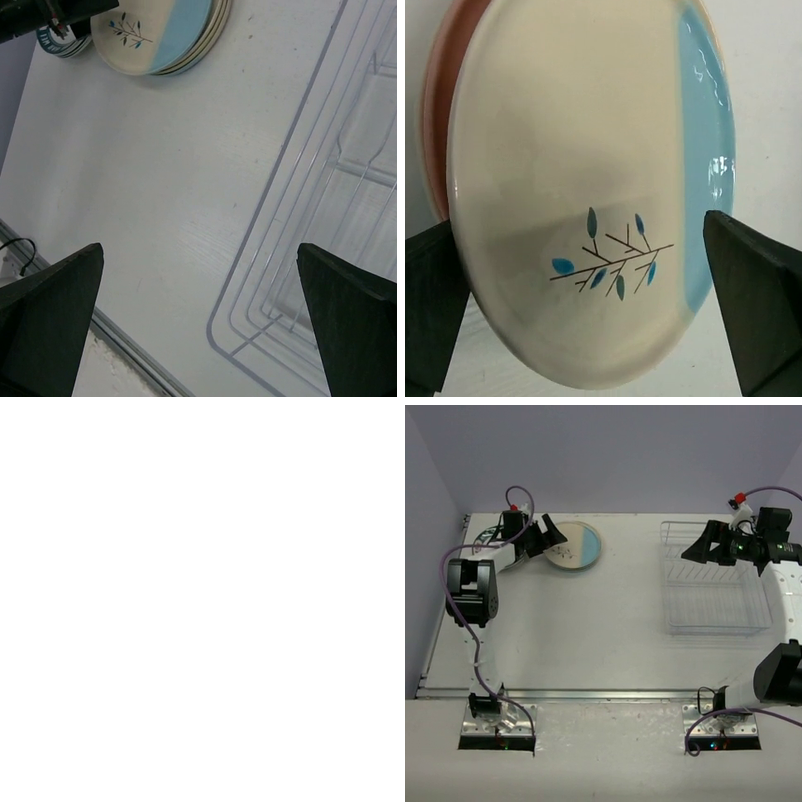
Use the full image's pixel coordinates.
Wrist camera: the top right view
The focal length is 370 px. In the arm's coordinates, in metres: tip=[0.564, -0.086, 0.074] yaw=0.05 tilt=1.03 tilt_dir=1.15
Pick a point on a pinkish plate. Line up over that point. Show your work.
Pinkish plate: pixel (437, 98)
Going straight down, the gripper lands at: (582, 216)
Offset right in the picture ≈ -0.054 m
Offset up in the picture ≈ 0.047 m
Picture right, in the arm's axes = (cos(yaw), sin(yaw)) = (cos(0.05), sin(0.05)) = (0.999, 0.050)
Picture up, in the arm's axes = (-sin(yaw), cos(yaw)) = (-0.050, 0.999)
Move = offset right · picture right + offset up · picture up = -0.054 · (0.999, 0.050) + 0.047 · (-0.050, 0.999) = (-0.056, 0.044) m
New position = tip + move = (0.564, -0.086) + (-0.056, 0.044) = (0.508, -0.042) m
Distance to move = √((-0.056)² + 0.044²) = 0.071 m
Already lined up (within 0.02 m)? 0.071 ≥ 0.02, so no
